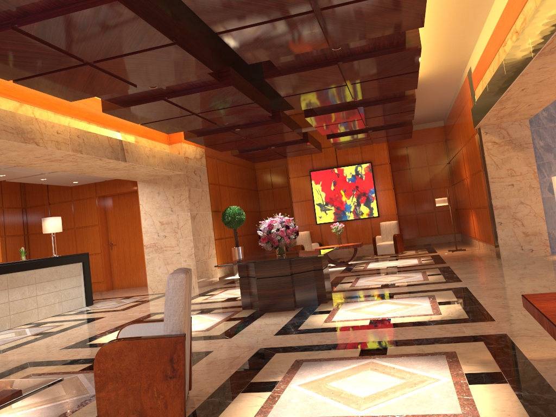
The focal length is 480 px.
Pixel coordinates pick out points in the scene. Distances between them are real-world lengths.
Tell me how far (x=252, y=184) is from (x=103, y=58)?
1233 cm

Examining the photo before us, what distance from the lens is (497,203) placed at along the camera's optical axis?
9.74 m

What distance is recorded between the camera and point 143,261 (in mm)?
13543

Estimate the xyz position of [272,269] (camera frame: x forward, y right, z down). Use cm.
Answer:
(684, -7, 114)

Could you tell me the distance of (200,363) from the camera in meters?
4.52

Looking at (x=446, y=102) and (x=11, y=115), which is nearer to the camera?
(x=11, y=115)

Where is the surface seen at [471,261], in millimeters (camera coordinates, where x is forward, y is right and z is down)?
(9912, 3988, 1498)

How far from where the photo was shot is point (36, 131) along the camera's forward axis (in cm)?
687

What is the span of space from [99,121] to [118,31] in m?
4.59

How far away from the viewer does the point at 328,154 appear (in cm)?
1542

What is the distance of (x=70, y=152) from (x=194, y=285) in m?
4.89

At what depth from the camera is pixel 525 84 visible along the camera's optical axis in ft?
22.1

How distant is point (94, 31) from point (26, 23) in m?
0.59

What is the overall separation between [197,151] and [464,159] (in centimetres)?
693

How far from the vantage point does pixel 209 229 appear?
12458 mm

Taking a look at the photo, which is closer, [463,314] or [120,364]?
[120,364]

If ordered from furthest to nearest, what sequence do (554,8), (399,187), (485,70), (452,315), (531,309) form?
(399,187)
(485,70)
(452,315)
(554,8)
(531,309)

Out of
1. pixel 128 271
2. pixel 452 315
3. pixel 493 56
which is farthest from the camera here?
pixel 128 271

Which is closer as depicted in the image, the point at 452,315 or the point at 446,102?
the point at 452,315

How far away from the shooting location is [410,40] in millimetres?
6347

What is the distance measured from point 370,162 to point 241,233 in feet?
15.5

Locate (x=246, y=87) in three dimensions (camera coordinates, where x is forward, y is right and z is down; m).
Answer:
(7.62, -0.50, -1.62)

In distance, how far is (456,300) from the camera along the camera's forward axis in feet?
19.8
